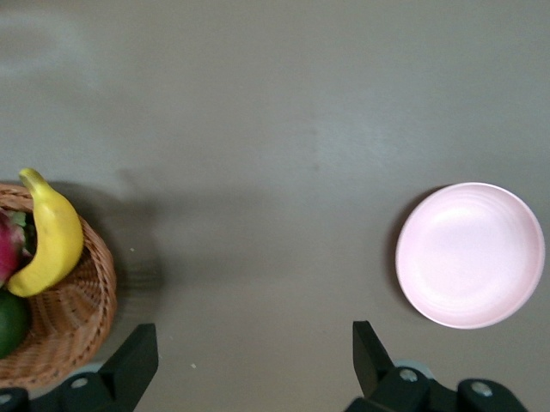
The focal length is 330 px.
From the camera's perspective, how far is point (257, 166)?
1.445 ft

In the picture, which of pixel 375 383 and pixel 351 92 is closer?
pixel 375 383

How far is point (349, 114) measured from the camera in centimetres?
43.8

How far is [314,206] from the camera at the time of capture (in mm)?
446

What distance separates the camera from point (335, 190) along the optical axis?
1.461 ft

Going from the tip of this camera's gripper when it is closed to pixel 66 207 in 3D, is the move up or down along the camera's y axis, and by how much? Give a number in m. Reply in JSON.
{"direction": "up", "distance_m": 0.060}

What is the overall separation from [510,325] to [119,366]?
1.741 ft

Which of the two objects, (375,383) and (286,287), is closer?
(375,383)

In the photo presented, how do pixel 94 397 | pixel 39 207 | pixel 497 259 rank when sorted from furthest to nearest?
1. pixel 497 259
2. pixel 39 207
3. pixel 94 397

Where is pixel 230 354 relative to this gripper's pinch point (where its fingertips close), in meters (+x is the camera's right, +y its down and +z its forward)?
(-0.053, 0.145, 0.295)

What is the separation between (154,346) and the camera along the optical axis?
14.5cm

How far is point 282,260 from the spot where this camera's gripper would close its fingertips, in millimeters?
288

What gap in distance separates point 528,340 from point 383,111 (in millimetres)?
383

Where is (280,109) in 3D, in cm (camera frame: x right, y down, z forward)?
(0.5, -12.9, 43.5)

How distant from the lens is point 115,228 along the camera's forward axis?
442 millimetres

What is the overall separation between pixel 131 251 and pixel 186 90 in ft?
0.738

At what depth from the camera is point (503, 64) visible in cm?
43.8

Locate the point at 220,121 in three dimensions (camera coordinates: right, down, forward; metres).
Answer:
(-0.074, -0.113, 0.435)

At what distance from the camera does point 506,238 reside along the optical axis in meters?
0.447

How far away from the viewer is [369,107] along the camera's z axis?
1.438 feet

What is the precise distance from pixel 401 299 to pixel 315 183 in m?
0.202

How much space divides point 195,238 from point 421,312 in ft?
1.044

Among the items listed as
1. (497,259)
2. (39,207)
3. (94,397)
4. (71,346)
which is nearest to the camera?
(94,397)

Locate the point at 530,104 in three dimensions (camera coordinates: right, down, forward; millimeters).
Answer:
(341, -139, 443)

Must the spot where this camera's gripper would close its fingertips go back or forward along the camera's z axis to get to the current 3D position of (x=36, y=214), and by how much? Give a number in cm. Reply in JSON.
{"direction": "forward", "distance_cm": 16.5}

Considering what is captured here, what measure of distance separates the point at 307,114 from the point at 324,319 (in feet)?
0.916

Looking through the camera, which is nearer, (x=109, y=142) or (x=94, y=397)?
(x=94, y=397)
